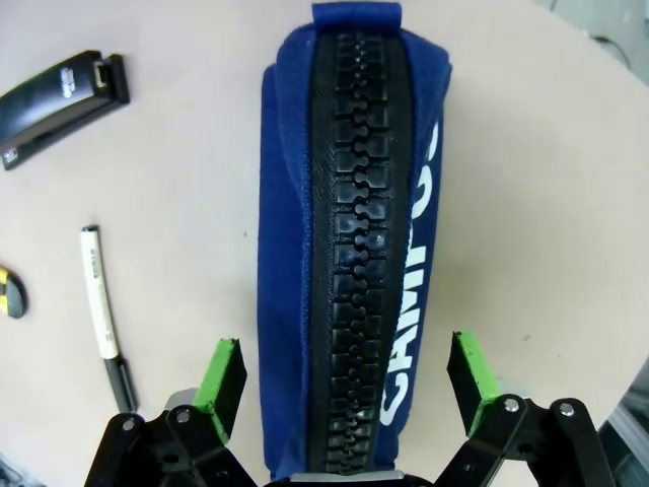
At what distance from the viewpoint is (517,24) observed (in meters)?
0.150

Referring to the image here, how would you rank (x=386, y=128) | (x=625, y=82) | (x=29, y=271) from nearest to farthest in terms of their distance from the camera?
(x=386, y=128) < (x=625, y=82) < (x=29, y=271)

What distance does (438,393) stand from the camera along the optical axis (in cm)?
20.8

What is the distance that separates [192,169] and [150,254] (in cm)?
5.6

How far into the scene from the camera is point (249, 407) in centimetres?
22.0

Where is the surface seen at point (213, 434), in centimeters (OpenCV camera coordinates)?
(-2.9, 4.9, 8.7)

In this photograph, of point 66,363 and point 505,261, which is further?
point 66,363

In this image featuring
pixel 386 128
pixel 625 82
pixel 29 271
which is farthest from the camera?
pixel 29 271

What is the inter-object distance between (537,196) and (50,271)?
0.308 m

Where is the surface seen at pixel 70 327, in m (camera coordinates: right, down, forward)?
(-0.181, 0.054, 0.217)

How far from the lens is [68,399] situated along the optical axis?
0.780ft

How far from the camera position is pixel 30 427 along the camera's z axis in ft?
0.853

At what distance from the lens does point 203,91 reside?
0.561 ft

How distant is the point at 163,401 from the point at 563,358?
26.9cm

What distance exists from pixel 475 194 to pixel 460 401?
0.104 meters

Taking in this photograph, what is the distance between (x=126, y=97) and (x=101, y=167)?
0.043 m

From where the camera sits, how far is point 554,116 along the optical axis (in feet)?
0.530

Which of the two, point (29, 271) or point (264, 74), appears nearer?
point (264, 74)

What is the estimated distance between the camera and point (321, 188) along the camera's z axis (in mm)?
96

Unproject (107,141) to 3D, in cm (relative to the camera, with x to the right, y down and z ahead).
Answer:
(-12.4, -6.2, 18.1)

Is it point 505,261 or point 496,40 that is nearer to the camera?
point 496,40

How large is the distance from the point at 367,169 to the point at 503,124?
11.6cm

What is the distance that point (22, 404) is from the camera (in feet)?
0.823
